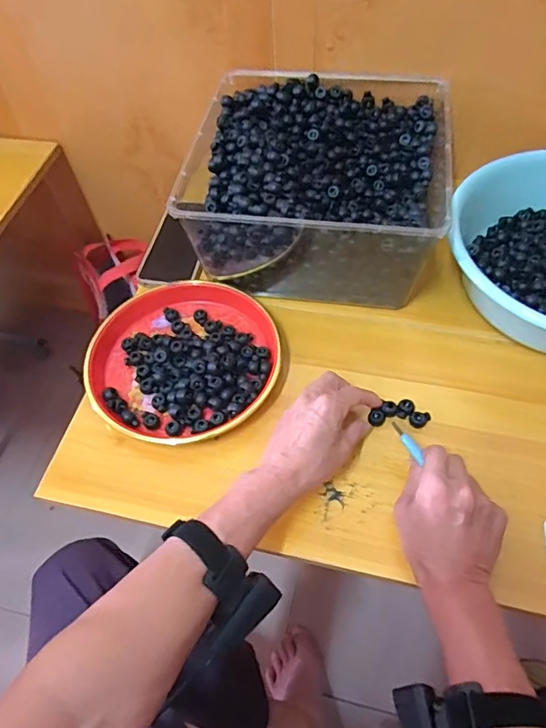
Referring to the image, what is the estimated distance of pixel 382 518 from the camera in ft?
1.644

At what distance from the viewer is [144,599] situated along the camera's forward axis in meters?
0.346

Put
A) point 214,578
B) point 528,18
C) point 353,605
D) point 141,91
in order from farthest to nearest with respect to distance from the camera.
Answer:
point 353,605, point 141,91, point 528,18, point 214,578

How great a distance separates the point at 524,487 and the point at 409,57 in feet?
1.689

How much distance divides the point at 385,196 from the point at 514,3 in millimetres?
232

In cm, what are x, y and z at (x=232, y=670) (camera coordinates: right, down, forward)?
(-5.6, 42.1, 69.8)

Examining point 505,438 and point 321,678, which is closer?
point 505,438

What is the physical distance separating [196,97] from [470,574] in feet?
2.376

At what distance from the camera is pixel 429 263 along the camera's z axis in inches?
25.75

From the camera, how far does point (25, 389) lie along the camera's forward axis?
1.121 metres

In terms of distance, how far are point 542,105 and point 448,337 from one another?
0.298 metres

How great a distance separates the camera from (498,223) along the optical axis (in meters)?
0.655

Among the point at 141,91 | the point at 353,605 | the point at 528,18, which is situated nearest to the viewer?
the point at 528,18

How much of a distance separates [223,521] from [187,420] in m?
0.168

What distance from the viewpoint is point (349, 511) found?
505 mm

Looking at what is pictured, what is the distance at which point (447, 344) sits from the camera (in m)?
0.618

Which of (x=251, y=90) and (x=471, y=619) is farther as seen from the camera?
(x=251, y=90)

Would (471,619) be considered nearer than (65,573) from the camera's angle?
Yes

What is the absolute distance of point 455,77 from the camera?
0.630 meters

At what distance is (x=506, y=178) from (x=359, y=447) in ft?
1.168

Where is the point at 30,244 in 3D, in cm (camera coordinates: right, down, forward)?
(-47.1, -23.1, 100.5)

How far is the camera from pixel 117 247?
992 millimetres

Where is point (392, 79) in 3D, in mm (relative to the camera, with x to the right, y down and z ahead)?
(148, -352, 645)
